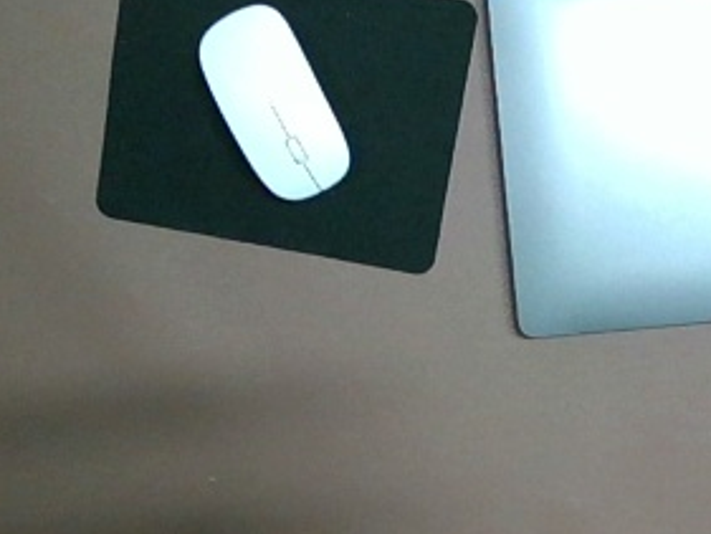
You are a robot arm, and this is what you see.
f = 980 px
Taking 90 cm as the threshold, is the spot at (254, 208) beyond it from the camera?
nope
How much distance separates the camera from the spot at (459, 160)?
That's 58.9 cm.
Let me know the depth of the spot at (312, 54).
About 59.5 cm from the camera.
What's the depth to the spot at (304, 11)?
That's 59.3 cm.
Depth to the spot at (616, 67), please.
The depth is 56.4 cm.
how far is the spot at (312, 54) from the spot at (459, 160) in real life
I'd say 10.6 cm.
